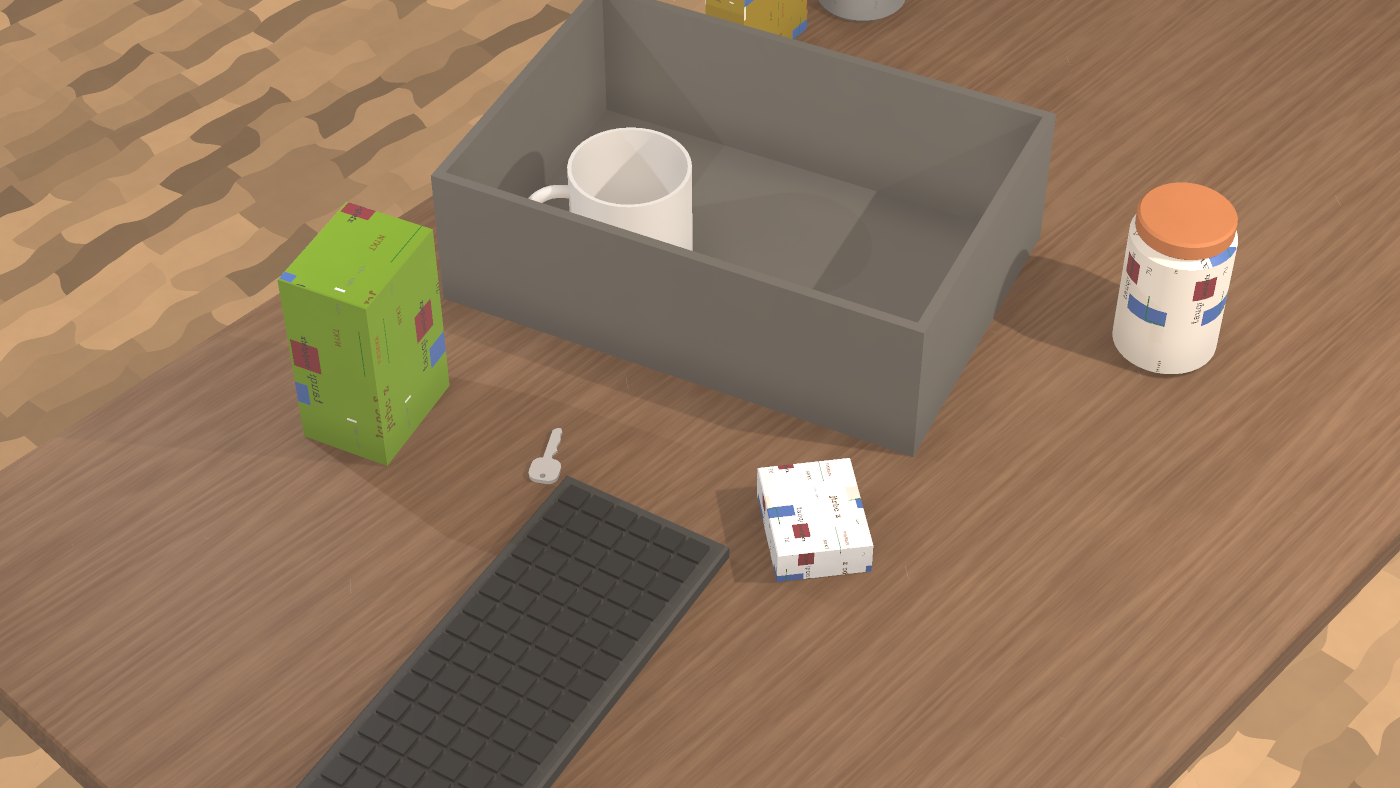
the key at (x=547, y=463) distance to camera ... 1.67 meters
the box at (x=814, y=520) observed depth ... 1.60 meters
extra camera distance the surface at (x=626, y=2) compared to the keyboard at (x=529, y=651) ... 0.33 meters
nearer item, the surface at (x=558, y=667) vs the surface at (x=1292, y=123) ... the surface at (x=558, y=667)
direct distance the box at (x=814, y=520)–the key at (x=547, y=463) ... 0.20 meters
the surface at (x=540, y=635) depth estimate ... 1.55 meters
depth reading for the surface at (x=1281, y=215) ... 1.86 meters
